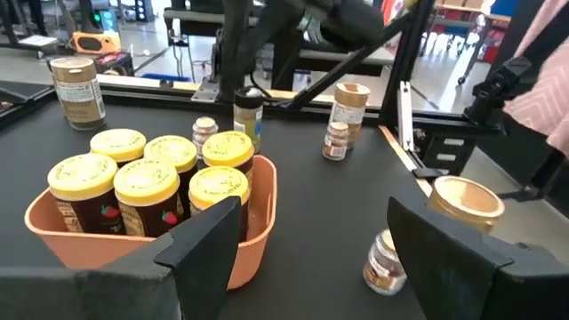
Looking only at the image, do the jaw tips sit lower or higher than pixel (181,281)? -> Higher
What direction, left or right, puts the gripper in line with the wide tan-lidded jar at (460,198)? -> right
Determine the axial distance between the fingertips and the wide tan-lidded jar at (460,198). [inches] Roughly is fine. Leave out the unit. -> 5
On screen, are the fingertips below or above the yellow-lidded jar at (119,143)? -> Below
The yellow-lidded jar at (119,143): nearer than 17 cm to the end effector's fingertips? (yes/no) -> No
